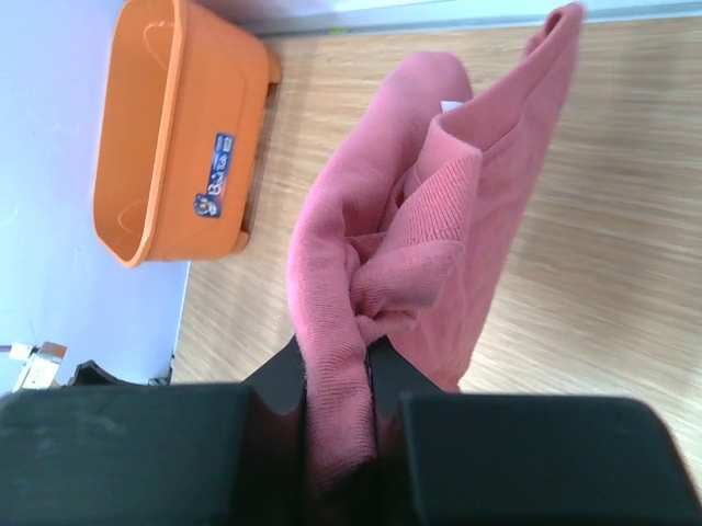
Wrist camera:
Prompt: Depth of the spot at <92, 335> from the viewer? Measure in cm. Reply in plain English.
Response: Depth: 81.1 centimeters.

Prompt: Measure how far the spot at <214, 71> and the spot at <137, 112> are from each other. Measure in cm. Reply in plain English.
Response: 26.2 centimeters

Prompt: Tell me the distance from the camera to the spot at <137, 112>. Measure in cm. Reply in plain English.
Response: Somewhere near 73.6 centimeters.

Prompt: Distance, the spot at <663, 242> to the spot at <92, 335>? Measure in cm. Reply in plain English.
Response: Estimated: 89.4 centimeters.

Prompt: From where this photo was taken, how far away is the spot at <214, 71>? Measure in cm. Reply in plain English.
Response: It's roughly 55.7 centimeters from the lens.

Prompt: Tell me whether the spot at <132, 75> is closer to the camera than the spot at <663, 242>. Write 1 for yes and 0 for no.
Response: 0

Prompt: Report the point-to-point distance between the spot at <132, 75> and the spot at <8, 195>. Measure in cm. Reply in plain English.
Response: About 27.3 centimeters.

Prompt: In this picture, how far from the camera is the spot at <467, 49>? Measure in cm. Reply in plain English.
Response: Its depth is about 44.8 centimeters.

